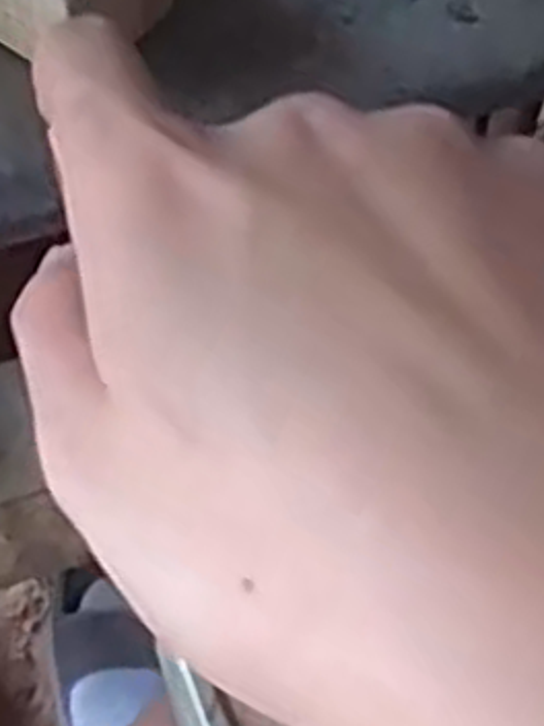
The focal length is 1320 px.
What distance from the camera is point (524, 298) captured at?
180 millimetres

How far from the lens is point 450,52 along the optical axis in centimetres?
32.1

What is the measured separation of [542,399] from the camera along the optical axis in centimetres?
16.8

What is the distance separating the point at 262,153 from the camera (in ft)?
0.644

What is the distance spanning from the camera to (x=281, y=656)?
168 millimetres

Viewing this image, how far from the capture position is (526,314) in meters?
0.178

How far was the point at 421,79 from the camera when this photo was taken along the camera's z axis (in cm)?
31.6

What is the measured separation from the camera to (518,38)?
0.326 metres
